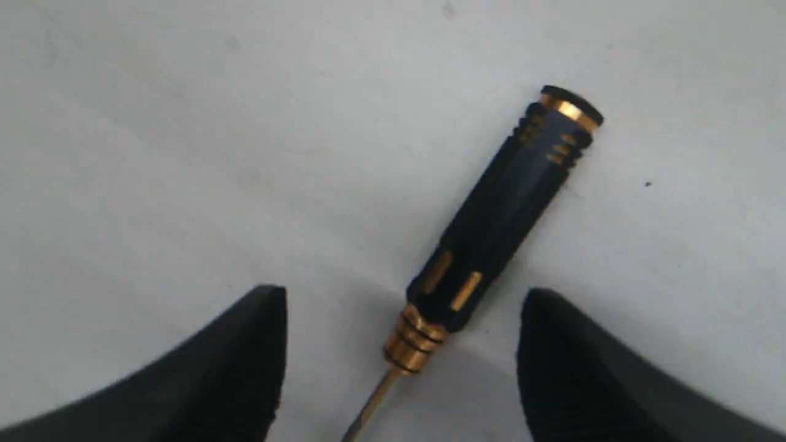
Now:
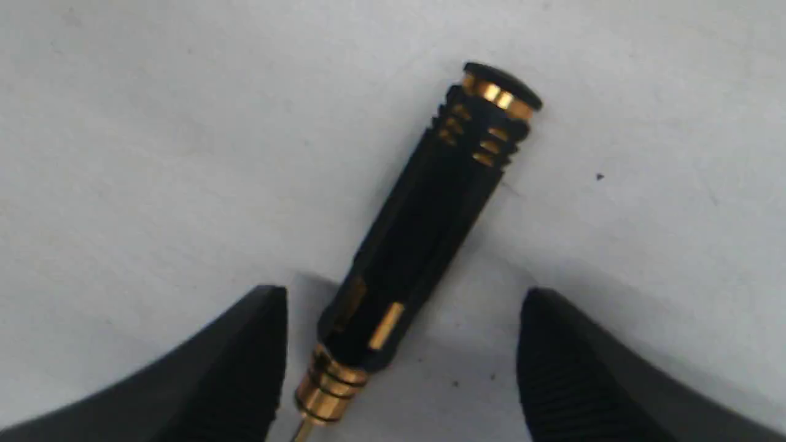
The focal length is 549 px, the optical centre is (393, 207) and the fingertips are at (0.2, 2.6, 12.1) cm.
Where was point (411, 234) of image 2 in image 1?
[492, 217]
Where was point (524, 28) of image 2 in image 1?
[590, 64]
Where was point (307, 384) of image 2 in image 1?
[395, 339]
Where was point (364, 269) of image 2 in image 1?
[452, 242]
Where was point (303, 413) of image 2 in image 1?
[390, 363]
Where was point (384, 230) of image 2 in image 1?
[469, 213]
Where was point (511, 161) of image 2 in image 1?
[575, 164]
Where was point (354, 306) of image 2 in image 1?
[440, 272]
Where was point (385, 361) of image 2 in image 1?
[462, 323]
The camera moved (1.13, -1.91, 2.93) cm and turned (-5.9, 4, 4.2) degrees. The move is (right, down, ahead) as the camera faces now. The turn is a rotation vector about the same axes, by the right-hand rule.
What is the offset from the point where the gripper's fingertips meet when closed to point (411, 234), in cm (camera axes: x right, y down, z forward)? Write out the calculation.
Match in image 1: (492, 217)
Lens distortion: small
Without the rotation = (492, 217) rotated by (5.9, -4, -4.2) degrees = (452, 155)
Disparity in y = 155 - 234 = -79 px
Pixels from centre = 155 - 207 = -52 px
Depth = (focal length * move down - pixels from centre * move ahead) / disparity = (549 * (-1.91) - (-52) * 2.93) / (-79) = (-1048.59 - (-152.36)) / (-79) = -896.23 / (-79) = 11.3 cm
Right of the camera = (x - centre x) * depth / focal length = (411 - 393) * 11.3 / 549 = 0.4 cm
Down from the camera = (y - centre y) * depth / focal length = (234 - 207) * 11.3 / 549 = 0.6 cm
Offset = (right, down, depth) - fingertips = (0.4, 0.6, 11.3) - (0.2, 2.6, 12.1) = (0.2, -2.0, -0.8) cm
Between the fingers? no
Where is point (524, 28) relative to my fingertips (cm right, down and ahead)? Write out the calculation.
Match in image 1: (590, 64)
Lens distortion: small
Without the rotation = (590, 64) rotated by (5.9, -4, -4.2) degrees = (540, -7)
Disparity in y = -7 - 28 = -35 px
Pixels from centre = -7 - 207 = -214 px
Depth = (focal length * move down - pixels from centre * move ahead) / disparity = (549 * (-1.91) - (-214) * 2.93) / (-35) = (-1048.59 - (-627.02)) / (-35) = -421.57 / (-35) = 12.0 cm
Right of the camera = (x - centre x) * depth / focal length = (524 - 393) * 12.0 / 549 = 2.9 cm
Down from the camera = (y - centre y) * depth / focal length = (28 - 207) * 12.0 / 549 = -3.9 cm
Offset = (right, down, depth) - fingertips = (2.9, -3.9, 12.0) - (0.2, 2.6, 12.1) = (2.7, -6.5, -0.1) cm
Between the fingers? no
